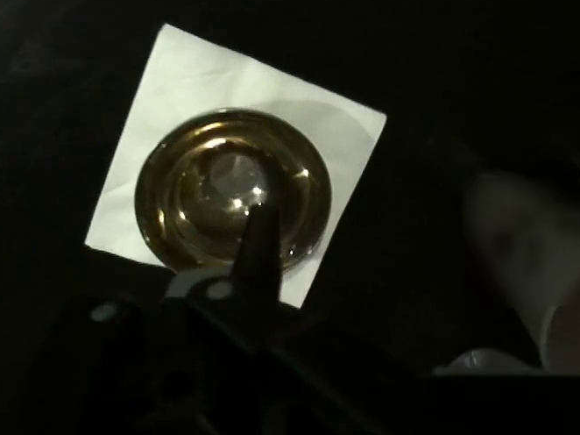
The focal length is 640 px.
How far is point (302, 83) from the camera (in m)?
0.441
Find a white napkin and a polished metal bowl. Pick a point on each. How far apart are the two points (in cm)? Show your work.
White napkin: pixel (202, 77), depth ≈ 42.9 cm
Polished metal bowl: pixel (233, 160), depth ≈ 43.0 cm
Difference across the image ≈ 5.9 cm
Depth difference = 43.0 − 42.9 = 0.1 cm
Distance = √(difference across the image² + depth difference²) = √(5.9² + 0.1²) = 5.9 cm
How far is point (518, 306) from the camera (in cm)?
37.2
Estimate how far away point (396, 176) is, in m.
0.478
